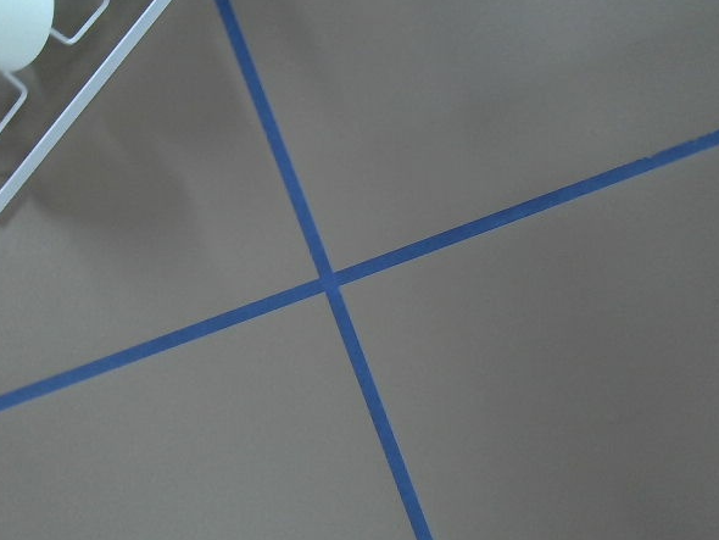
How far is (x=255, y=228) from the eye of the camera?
0.379 metres

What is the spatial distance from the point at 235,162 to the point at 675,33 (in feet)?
1.023

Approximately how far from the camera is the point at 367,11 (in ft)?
1.272

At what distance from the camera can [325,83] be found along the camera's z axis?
1.261ft

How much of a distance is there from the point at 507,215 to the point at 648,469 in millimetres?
189

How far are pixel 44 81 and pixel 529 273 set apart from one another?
35.2cm

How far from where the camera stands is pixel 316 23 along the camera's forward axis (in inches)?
15.24

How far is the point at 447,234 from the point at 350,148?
0.287ft

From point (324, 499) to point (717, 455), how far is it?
25.7cm

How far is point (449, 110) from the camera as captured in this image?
1.258ft

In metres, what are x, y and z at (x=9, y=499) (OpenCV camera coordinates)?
(-0.231, 0.151, 0.369)

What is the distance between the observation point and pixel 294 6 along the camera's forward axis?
0.388 m

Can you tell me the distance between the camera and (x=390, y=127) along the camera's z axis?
0.383 m

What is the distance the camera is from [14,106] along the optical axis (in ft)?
1.242

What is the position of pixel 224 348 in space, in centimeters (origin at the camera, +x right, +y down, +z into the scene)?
(-8.9, 5.2, 37.4)

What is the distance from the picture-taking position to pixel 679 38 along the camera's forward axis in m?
0.387

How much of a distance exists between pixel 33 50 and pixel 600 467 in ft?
1.408

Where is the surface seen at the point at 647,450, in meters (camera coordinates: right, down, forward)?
(0.188, 0.118, 0.370)
